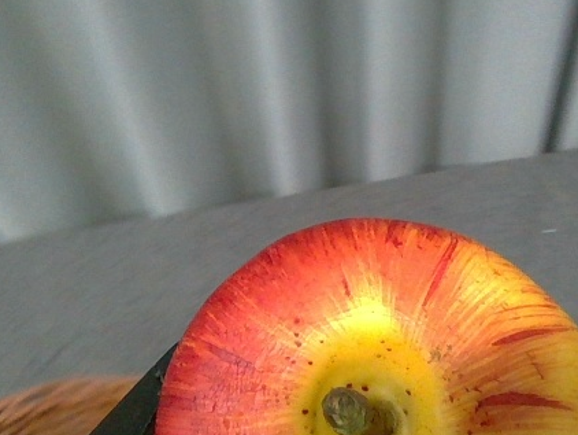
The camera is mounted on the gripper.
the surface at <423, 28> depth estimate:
0.410 metres
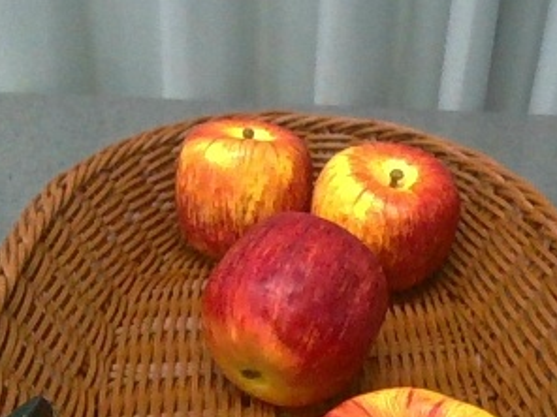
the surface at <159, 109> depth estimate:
0.642 metres
